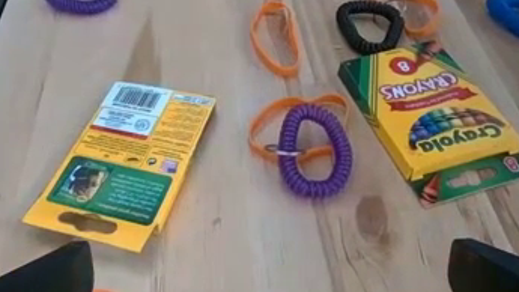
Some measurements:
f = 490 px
width of the purple coil at (310, 188) ... 4 cm
